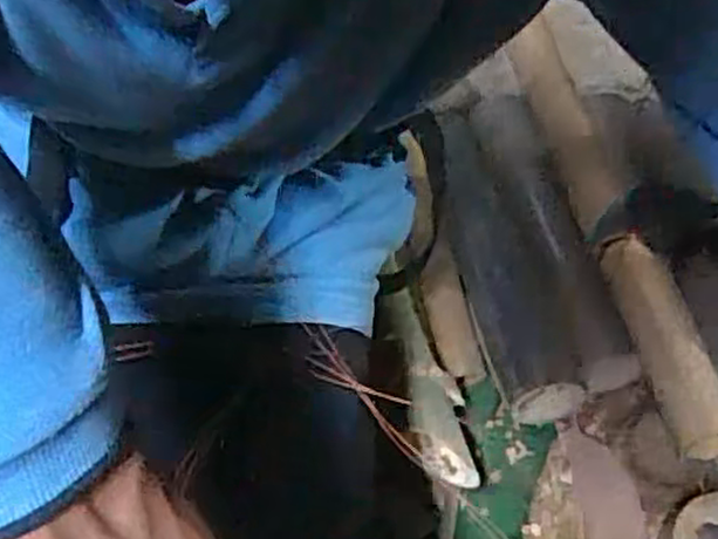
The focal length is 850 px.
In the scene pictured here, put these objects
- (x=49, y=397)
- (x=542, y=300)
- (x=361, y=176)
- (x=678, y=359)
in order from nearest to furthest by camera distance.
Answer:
(x=49, y=397), (x=361, y=176), (x=678, y=359), (x=542, y=300)

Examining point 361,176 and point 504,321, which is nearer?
point 361,176

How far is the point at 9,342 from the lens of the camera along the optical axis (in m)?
0.231

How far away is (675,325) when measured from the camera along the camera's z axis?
684 mm

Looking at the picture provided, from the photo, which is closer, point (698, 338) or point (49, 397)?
point (49, 397)

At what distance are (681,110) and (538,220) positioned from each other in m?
0.496

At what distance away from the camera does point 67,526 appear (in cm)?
24.5

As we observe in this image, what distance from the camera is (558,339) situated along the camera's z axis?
73.2 cm

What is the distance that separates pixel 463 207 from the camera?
2.776ft

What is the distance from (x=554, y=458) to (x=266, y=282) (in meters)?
0.347

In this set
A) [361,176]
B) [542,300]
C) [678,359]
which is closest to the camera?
[361,176]

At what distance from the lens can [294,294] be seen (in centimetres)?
53.6

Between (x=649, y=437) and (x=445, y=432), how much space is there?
17.7 centimetres

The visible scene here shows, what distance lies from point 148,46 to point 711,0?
195 mm

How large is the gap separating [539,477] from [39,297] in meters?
0.577

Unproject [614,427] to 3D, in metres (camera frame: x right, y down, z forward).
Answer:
(0.224, 0.138, 0.749)

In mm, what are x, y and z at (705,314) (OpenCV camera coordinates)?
(288, 37, 709)

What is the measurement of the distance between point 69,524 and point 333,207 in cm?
34.3

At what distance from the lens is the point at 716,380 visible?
65.4cm

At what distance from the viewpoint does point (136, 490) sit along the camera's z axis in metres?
0.263

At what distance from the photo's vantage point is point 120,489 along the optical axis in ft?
0.855

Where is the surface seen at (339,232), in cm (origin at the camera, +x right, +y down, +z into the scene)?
(-1.3, -2.4, 56.2)

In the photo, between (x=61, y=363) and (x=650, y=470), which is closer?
(x=61, y=363)
